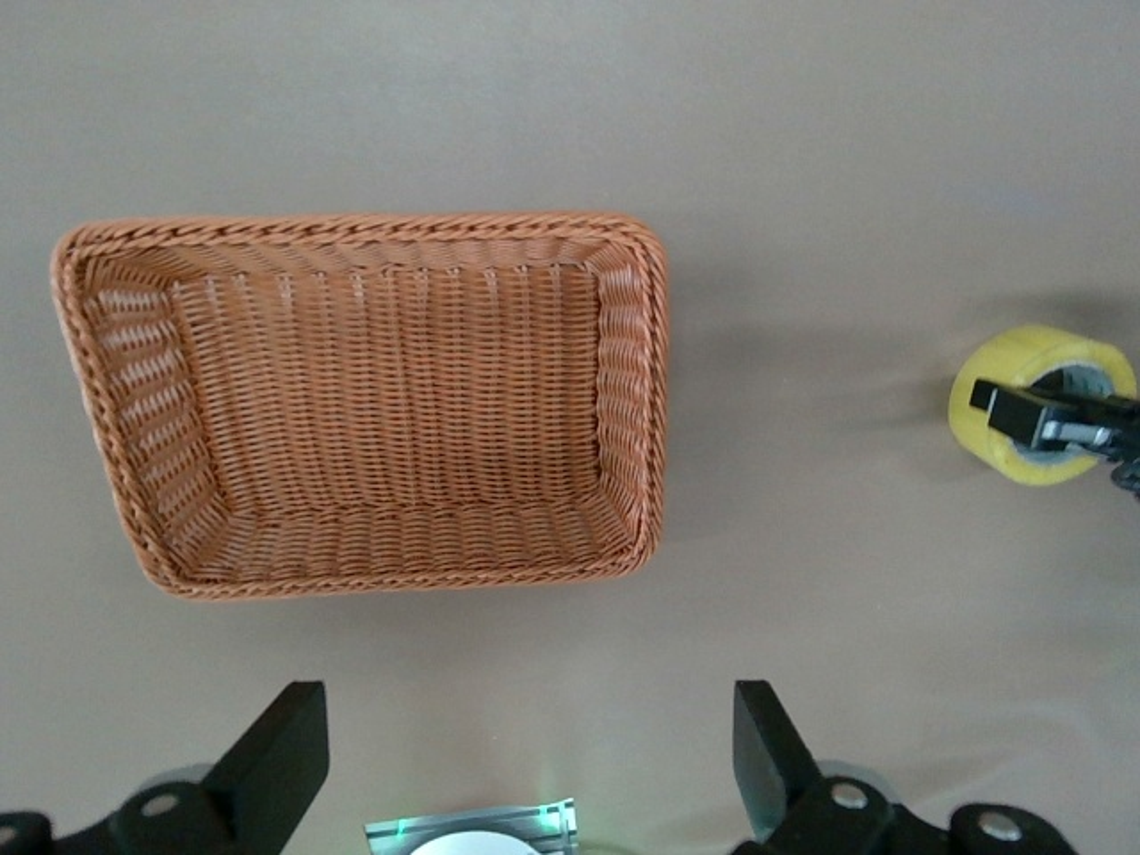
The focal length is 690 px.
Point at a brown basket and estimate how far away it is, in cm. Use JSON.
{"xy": [651, 410], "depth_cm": 43.3}
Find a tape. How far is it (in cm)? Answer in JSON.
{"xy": [975, 428], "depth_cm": 49.8}
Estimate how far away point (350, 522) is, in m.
0.494
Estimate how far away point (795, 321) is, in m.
0.483
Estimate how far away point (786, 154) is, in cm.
44.0
